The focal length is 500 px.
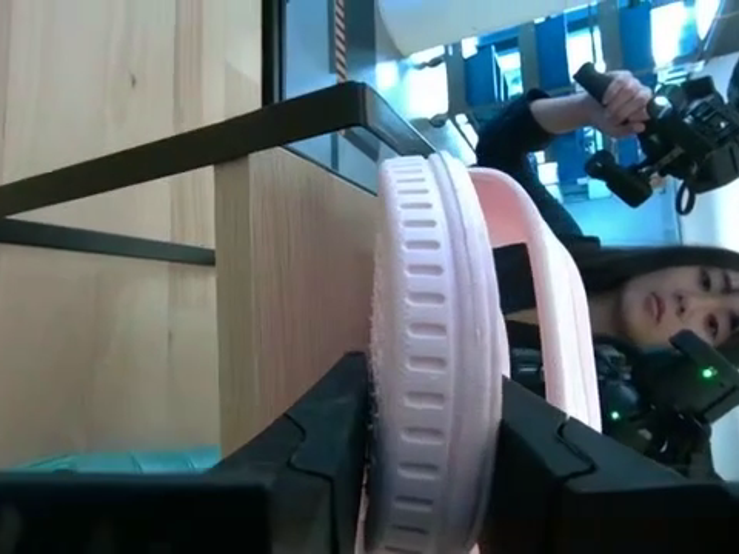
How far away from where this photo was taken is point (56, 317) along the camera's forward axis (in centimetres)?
22.7

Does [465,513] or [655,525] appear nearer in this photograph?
[655,525]

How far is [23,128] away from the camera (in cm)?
22.0

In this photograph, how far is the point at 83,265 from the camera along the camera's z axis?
9.56 inches

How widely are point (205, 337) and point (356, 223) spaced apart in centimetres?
18.0

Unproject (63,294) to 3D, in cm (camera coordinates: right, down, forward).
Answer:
(-14.7, 0.8, 23.2)

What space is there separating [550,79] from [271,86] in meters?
3.499

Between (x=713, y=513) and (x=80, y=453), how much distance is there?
26.6 cm

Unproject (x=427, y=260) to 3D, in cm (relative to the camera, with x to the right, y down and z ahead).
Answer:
(0.9, -0.3, 8.3)

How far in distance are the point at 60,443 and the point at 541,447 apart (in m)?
0.238

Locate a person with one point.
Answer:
(656, 293)

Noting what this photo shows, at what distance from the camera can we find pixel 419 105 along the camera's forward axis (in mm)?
3584

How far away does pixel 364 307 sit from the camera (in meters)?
0.187

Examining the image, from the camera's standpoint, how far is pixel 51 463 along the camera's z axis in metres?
0.217

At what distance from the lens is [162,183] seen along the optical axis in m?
0.296

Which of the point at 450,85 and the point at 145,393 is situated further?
the point at 450,85

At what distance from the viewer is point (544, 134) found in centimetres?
78.2

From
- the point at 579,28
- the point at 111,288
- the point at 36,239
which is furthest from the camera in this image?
the point at 579,28
